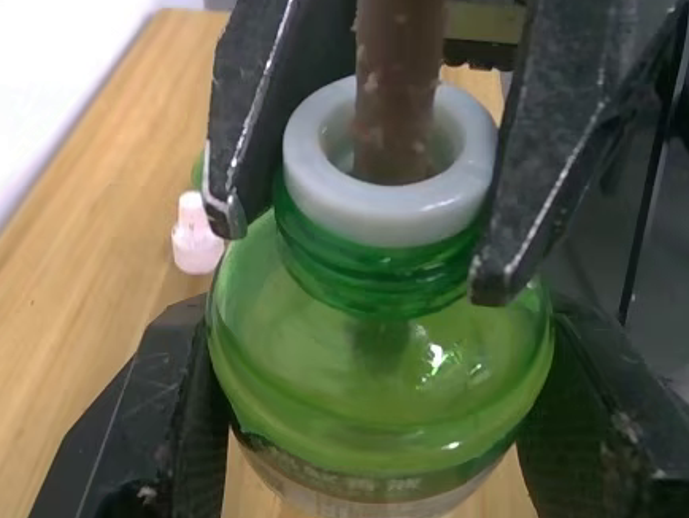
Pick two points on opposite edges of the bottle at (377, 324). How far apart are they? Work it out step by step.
Actual size ≈ 5.0 cm
Opposite edges: (309, 97), (436, 517)
Apparent size = √((436 - 309)² + (517 - 97)²) = 439 px
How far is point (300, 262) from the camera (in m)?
0.06
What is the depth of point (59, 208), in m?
0.37
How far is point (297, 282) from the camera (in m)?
0.07
